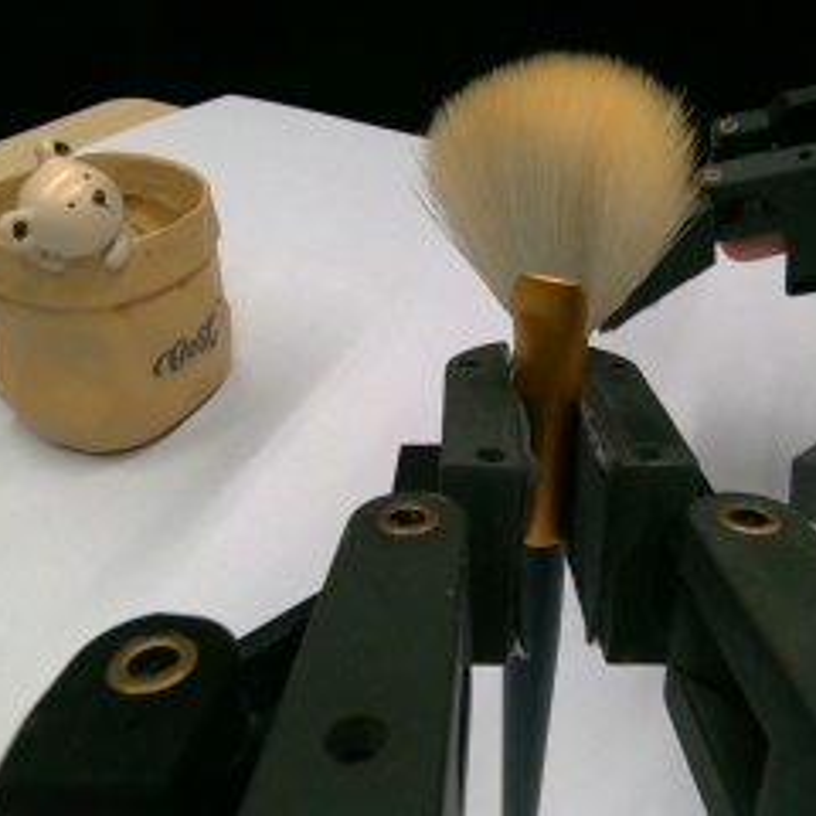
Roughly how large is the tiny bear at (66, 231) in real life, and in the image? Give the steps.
Real span ≈ 3.3 cm
Opposite edges: (45, 268), (101, 171)
Span in the image = sqrt((101 - 45)^2 + (268 - 171)^2) = 112 px
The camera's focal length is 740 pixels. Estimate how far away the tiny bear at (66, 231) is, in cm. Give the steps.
Distance = focal length * real span / span in the image = 740 * 3.3 / 112 = 21.8 cm
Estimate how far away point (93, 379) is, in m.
0.237
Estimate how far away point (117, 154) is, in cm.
26.8
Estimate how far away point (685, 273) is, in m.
0.207
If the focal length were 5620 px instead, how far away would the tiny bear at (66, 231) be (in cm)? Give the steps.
Distance = focal length * real span / span in the image = 5620 * 3.3 / 112 = 165.6 cm
